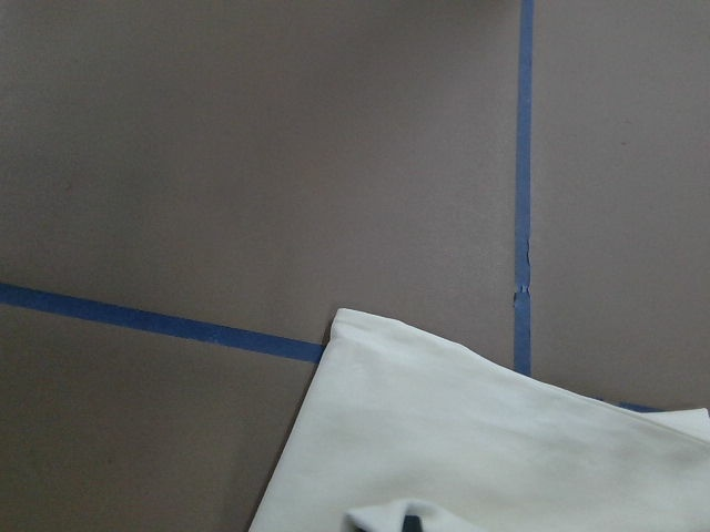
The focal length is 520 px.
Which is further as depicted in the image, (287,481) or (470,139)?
(470,139)

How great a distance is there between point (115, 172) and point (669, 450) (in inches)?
13.36

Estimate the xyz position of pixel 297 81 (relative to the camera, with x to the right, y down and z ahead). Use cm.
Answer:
(-3.7, -12.2, 33.4)

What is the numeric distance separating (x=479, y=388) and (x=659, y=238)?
0.553 ft

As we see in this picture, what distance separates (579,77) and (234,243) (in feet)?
0.913

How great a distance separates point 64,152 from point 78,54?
0.071 metres

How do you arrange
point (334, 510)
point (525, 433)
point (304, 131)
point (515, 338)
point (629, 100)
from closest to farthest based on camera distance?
point (334, 510), point (525, 433), point (515, 338), point (304, 131), point (629, 100)

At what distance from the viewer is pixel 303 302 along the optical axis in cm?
27.9

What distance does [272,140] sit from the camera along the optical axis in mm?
315

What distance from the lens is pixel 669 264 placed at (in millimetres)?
328

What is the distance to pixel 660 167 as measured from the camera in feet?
1.168

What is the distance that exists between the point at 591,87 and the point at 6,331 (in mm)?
399

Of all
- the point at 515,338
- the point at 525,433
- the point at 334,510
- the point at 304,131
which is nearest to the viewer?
the point at 334,510

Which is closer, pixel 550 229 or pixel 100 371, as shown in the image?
pixel 100 371

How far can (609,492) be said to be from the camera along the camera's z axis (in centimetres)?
26.0

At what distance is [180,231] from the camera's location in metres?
0.284

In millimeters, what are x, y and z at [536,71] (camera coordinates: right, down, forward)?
(130, -143, 372)

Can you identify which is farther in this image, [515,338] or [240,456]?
[515,338]

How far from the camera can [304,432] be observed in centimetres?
25.0

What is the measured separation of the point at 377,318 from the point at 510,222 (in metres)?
0.109

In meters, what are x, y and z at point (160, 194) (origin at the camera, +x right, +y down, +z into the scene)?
(-0.110, -0.042, 0.290)

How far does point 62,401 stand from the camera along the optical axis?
24.3cm

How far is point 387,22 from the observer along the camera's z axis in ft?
1.202
